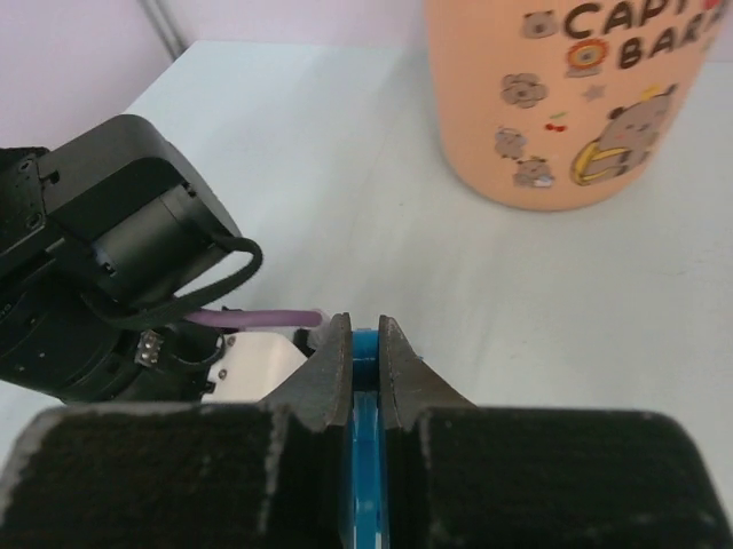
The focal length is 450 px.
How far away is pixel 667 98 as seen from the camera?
1.034 feet

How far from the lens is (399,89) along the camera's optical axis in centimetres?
56.9

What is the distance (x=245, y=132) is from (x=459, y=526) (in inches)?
23.99

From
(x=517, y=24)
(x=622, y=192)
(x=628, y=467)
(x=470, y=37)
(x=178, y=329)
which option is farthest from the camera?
(x=622, y=192)

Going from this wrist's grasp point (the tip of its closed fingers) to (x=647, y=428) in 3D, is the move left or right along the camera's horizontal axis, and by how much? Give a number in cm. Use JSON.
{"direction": "right", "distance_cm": 2.3}

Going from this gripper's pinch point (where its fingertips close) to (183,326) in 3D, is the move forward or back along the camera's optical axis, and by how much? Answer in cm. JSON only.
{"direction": "forward", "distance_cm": 7.3}

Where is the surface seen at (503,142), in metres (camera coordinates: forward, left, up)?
(0.356, -0.105, 0.108)

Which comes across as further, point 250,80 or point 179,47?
point 179,47

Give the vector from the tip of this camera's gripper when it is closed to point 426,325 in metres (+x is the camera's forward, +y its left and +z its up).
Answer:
(0.222, -0.047, -0.023)

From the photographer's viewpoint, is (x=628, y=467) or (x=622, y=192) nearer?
(x=628, y=467)

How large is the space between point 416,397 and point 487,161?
1.114 feet

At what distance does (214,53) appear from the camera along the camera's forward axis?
721 mm

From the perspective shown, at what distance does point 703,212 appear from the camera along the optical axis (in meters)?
0.386

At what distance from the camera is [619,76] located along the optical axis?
0.287 meters

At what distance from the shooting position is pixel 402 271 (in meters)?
0.407

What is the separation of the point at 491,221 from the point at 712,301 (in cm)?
18.4

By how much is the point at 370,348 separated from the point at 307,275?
315mm

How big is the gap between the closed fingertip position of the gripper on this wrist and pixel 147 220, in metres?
0.094

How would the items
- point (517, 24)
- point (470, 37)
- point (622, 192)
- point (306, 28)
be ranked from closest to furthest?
point (517, 24) → point (470, 37) → point (622, 192) → point (306, 28)

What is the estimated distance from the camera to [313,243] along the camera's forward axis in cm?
44.6

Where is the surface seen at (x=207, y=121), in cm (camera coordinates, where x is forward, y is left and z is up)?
(60.8, 22.4, 21.3)

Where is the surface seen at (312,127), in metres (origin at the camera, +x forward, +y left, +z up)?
(0.558, 0.074, 0.188)

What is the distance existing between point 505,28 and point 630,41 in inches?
2.93

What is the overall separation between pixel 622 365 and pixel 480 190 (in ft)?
0.640

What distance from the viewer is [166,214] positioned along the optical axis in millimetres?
170

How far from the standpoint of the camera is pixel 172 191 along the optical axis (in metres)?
0.169
